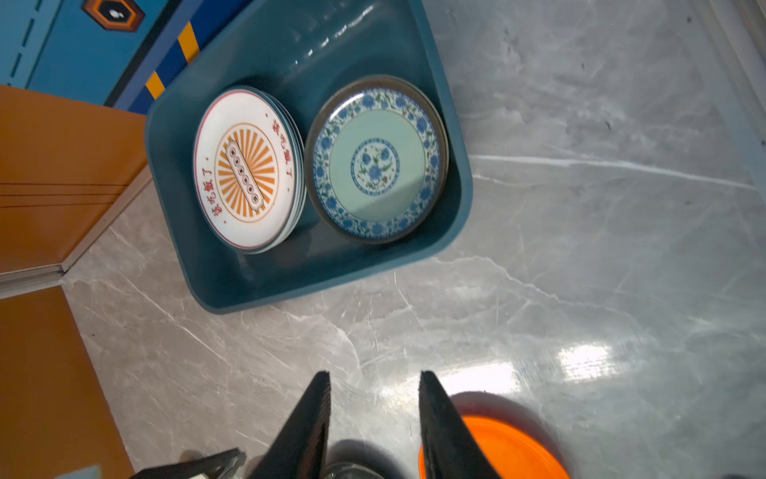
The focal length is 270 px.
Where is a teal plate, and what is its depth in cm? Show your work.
Location: (376, 145)
Edges: (311, 127), (440, 191)
Span in the image = sqrt((440 - 311)**2 + (191 - 127)**2) = 144 px
True span ~ 14.9 cm
Depth = focal length * true span / span in the image = 270 * 14.9 / 144 = 27.9 cm
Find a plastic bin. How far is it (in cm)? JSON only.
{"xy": [293, 48], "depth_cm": 28.8}
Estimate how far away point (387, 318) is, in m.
0.314
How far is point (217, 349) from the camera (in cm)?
44.9
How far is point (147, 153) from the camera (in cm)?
33.3
